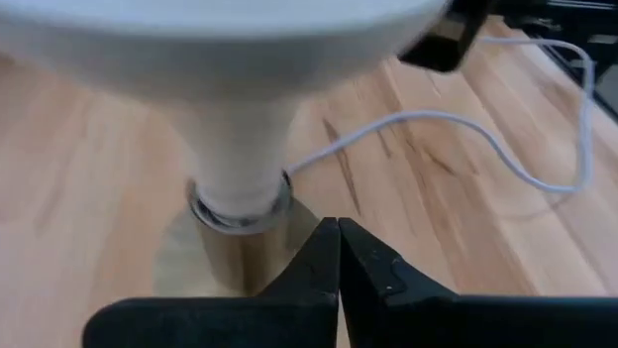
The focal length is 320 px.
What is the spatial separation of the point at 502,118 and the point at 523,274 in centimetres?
16.4

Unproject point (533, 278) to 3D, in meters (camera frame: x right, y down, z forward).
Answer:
(0.151, 0.070, 0.211)

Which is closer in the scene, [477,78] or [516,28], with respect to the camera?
[477,78]

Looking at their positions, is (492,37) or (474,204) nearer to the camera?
(474,204)

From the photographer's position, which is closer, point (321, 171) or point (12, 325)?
point (12, 325)

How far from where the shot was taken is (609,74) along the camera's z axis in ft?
1.660

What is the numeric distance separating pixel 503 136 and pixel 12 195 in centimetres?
38.3

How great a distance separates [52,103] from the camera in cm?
25.5

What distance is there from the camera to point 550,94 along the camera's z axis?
34.7 centimetres

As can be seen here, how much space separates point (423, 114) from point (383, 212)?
124 millimetres

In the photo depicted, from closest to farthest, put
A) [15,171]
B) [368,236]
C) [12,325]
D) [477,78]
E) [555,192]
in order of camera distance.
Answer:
[368,236], [12,325], [15,171], [555,192], [477,78]

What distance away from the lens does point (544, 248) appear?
0.226 metres

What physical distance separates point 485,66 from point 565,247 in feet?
0.748

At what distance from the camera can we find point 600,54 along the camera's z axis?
0.512 meters

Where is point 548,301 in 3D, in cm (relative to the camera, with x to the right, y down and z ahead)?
(2.7, 1.4, 3.5)

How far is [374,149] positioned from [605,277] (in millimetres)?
184

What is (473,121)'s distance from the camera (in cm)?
30.4

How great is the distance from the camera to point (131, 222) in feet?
0.659

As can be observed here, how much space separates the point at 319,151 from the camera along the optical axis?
0.844 feet

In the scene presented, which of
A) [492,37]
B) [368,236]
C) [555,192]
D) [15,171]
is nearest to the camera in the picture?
[368,236]

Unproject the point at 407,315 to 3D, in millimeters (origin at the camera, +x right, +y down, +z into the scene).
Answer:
(16, 23, 51)

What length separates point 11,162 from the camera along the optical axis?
0.217 meters

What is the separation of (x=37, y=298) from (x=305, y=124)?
0.679ft
